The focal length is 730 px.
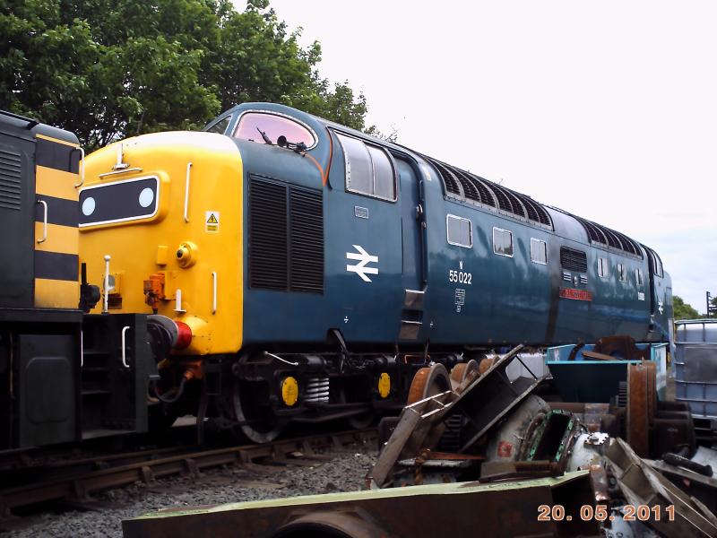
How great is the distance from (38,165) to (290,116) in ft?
13.3

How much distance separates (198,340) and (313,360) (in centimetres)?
144

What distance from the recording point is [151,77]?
13484mm

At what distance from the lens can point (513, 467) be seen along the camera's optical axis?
4.04m

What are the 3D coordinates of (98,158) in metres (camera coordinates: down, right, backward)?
(-1.27, -2.98, -8.40)

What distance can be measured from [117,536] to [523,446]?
110 inches

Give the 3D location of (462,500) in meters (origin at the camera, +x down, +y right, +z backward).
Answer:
(0.90, 0.40, -2.84)

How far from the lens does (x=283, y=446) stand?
818 cm

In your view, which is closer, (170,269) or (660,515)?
(660,515)

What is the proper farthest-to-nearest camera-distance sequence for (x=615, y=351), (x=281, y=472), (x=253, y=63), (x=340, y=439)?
(x=253, y=63) > (x=615, y=351) > (x=340, y=439) > (x=281, y=472)

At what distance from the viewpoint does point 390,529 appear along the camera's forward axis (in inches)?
117

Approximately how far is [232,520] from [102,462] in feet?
13.1

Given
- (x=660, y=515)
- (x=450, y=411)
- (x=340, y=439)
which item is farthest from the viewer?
(x=340, y=439)

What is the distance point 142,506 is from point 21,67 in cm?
863

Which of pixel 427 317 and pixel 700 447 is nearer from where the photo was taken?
pixel 700 447

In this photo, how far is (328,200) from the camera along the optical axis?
8594 millimetres

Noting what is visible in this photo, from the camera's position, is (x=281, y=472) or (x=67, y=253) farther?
(x=281, y=472)

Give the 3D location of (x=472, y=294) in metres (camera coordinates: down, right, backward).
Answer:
(0.38, 1.70, -10.91)

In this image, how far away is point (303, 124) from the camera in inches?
355

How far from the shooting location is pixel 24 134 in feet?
18.2

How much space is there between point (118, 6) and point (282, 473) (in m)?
11.0

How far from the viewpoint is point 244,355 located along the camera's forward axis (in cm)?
770

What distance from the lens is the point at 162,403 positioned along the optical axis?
7.46 m
